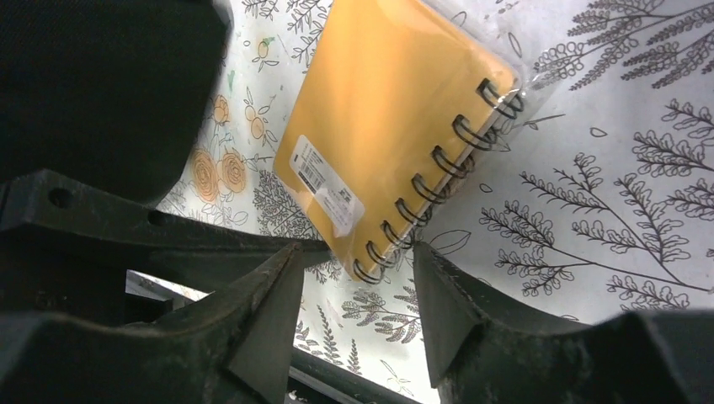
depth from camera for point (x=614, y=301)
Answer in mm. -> 110 millimetres
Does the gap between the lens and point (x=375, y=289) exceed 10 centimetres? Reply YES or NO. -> YES
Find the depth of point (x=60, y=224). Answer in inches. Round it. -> 5 inches
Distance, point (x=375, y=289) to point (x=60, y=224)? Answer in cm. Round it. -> 13 centimetres
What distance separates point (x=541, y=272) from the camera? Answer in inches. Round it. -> 5 inches
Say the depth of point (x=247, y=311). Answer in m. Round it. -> 0.08 metres
